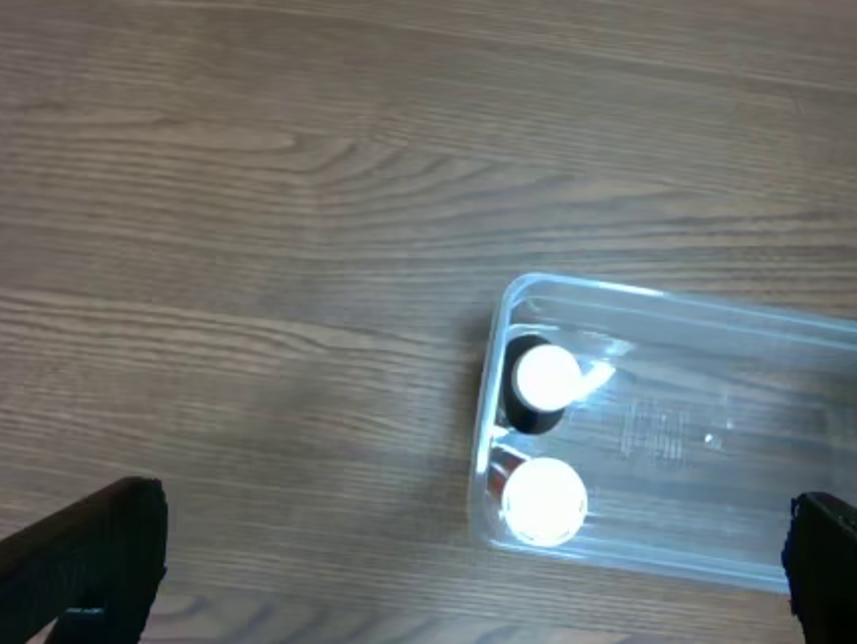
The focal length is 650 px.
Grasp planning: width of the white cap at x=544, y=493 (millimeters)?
33 mm
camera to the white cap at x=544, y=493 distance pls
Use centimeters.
25.7 cm
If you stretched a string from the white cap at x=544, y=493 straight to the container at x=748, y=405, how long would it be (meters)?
0.222 m
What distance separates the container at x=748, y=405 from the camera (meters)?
0.419 m
